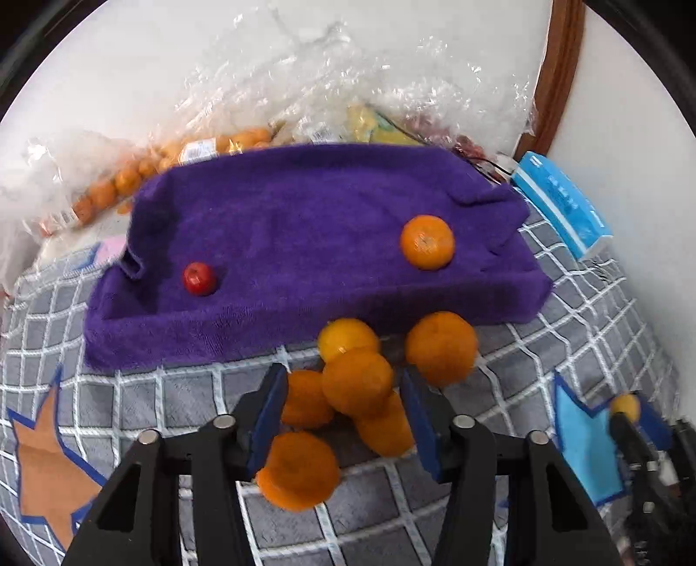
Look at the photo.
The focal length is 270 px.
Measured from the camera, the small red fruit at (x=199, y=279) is 163 mm away.
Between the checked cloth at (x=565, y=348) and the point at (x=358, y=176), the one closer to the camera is the checked cloth at (x=565, y=348).
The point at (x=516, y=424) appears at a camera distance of 138 mm.
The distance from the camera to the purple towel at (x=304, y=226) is 220 mm.
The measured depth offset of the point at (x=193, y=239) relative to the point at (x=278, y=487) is 110 mm.
